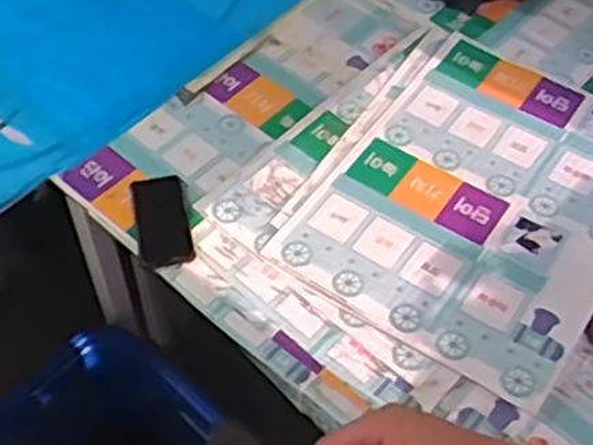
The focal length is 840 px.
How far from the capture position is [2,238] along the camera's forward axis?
6.534 feet

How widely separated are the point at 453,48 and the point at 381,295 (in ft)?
1.815

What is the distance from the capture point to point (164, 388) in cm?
147.9

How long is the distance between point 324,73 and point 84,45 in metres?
0.403

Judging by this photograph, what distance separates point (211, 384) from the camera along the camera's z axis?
1.454m

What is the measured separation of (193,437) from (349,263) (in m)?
0.553

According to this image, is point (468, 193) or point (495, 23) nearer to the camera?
point (468, 193)

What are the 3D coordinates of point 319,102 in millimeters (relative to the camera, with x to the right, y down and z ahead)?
(38, -198, 1380)

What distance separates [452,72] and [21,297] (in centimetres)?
129.2

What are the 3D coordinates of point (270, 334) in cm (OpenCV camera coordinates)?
(-3.3, 14.1, 106.5)

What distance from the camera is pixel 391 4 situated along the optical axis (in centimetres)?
153.1

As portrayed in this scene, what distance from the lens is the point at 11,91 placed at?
1286 millimetres

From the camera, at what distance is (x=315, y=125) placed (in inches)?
51.45

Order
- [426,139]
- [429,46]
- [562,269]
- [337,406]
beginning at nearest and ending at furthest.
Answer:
[337,406] < [562,269] < [426,139] < [429,46]

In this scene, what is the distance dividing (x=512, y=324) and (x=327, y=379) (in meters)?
0.250

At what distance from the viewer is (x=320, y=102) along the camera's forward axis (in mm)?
1366

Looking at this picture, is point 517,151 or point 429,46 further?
point 429,46

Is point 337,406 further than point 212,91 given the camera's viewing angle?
No

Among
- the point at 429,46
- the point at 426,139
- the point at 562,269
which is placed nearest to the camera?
the point at 562,269

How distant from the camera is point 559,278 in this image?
1139mm

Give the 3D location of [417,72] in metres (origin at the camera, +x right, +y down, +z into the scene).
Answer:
(0.201, -0.250, 1.396)

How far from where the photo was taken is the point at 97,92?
131.3cm

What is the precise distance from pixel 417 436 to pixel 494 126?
0.884 meters
